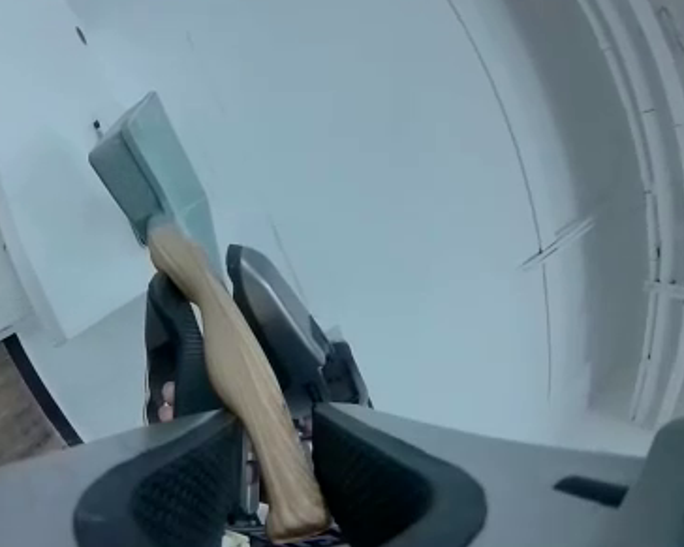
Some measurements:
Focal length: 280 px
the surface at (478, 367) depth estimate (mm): 791
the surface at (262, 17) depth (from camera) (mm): 528
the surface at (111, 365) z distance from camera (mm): 562
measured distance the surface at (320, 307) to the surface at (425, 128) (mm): 487
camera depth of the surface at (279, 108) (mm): 563
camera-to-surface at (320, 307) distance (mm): 627
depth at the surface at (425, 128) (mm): 645
